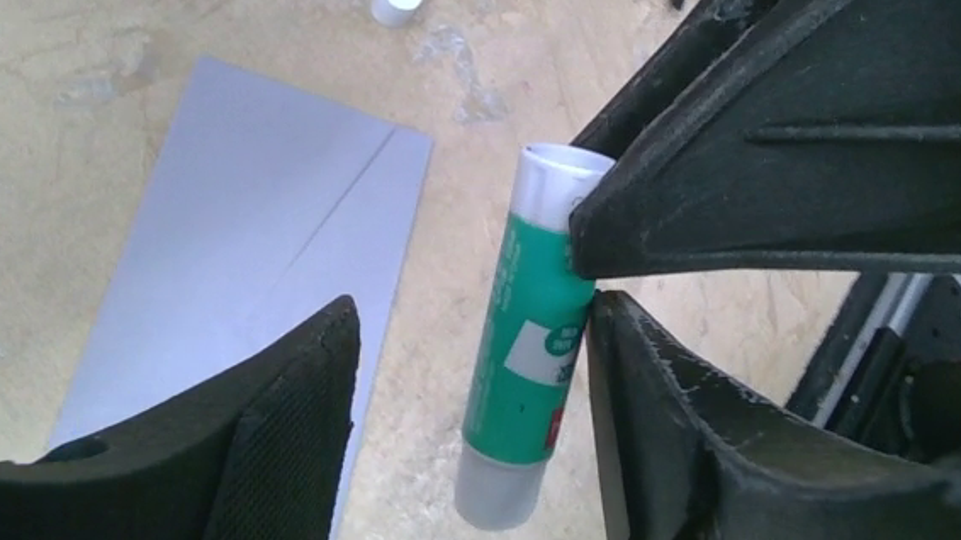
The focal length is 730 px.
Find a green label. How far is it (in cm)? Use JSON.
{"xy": [539, 291], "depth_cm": 12.9}
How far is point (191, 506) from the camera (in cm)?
6.9
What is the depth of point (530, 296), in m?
0.129
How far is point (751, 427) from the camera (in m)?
0.084
